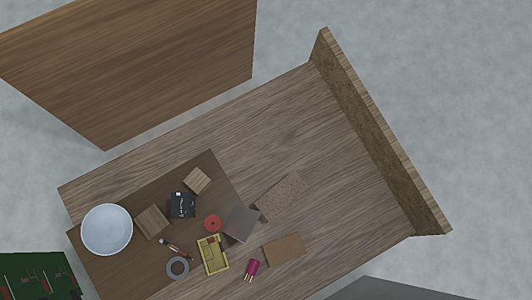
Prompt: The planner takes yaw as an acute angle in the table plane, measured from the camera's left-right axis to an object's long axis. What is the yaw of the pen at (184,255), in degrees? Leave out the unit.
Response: 30

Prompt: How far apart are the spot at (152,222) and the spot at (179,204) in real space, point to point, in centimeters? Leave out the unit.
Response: 9.8

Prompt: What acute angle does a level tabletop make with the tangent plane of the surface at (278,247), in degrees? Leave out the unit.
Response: 0

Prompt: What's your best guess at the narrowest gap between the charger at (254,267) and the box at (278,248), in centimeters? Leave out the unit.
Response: 1.8

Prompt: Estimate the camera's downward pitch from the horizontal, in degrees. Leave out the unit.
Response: 77

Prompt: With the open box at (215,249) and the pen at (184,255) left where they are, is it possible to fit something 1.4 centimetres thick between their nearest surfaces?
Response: yes

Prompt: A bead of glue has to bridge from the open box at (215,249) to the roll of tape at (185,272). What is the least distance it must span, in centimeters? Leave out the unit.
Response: 3.5

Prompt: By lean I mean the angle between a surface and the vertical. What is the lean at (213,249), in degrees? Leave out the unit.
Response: 90

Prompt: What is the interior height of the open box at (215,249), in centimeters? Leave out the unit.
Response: 3.0

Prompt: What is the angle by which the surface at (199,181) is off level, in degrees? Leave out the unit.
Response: 0

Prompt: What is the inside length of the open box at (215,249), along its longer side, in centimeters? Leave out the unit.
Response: 7.4

